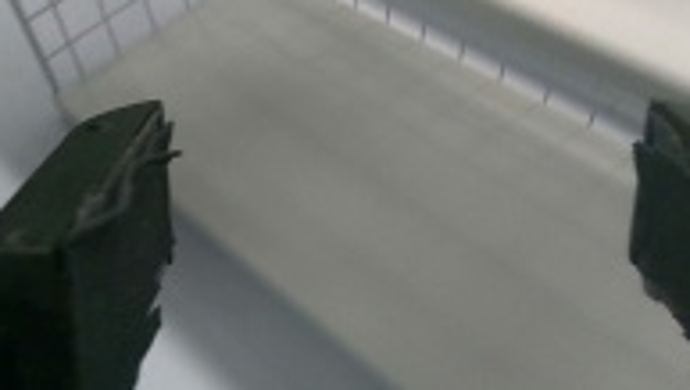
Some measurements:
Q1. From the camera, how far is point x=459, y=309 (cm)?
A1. about 30.9 centimeters

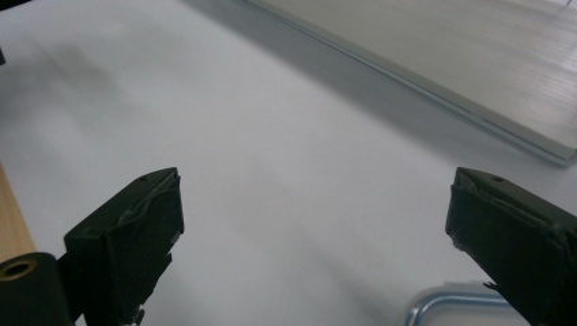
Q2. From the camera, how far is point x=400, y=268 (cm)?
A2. about 16.3 centimeters

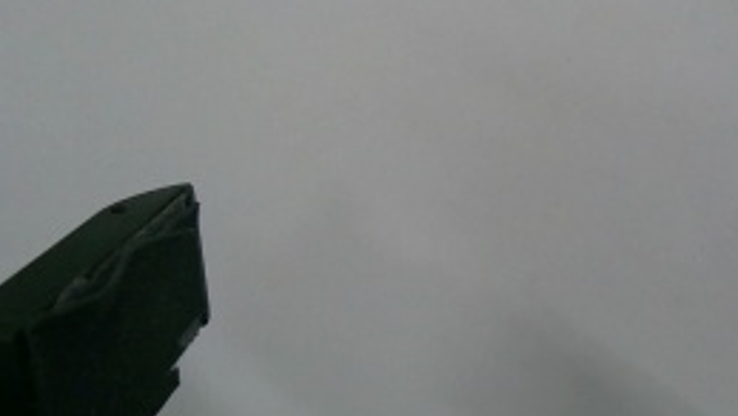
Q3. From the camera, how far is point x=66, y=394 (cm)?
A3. about 6.7 centimeters

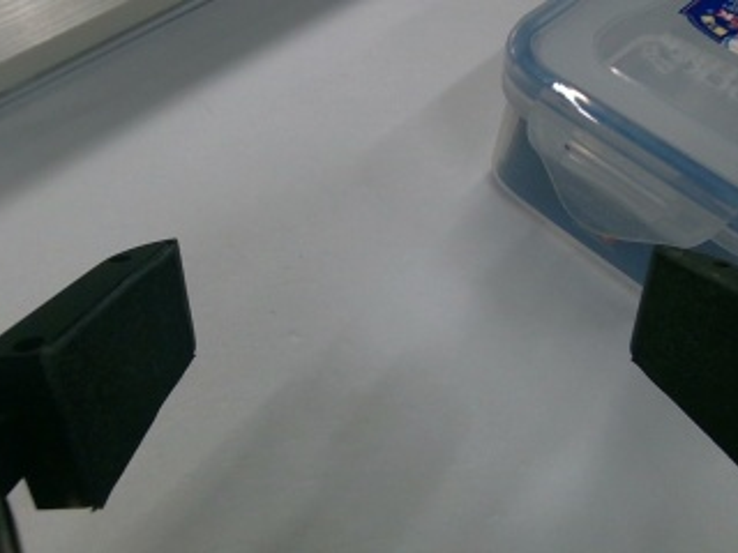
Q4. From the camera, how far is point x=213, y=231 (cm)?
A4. about 16.0 centimeters

